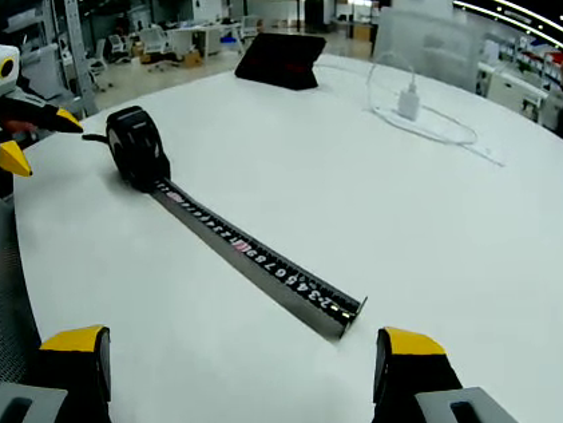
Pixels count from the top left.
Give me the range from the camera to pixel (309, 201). I'd estimate 0.275 metres.
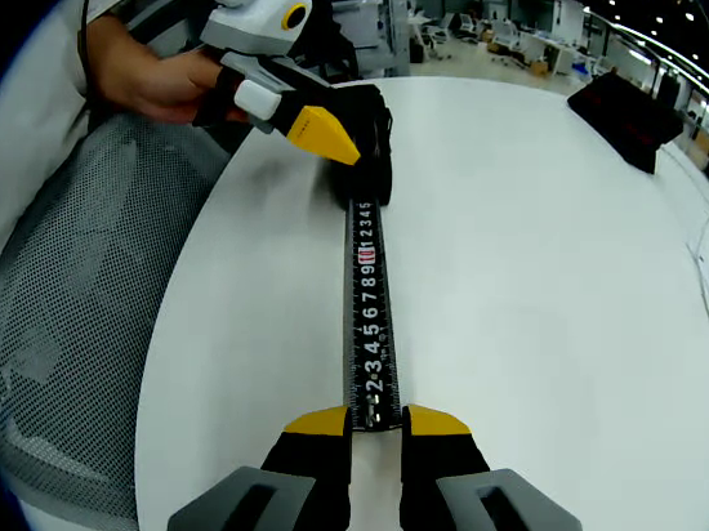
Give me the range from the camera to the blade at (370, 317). I'd estimate 0.134 metres.
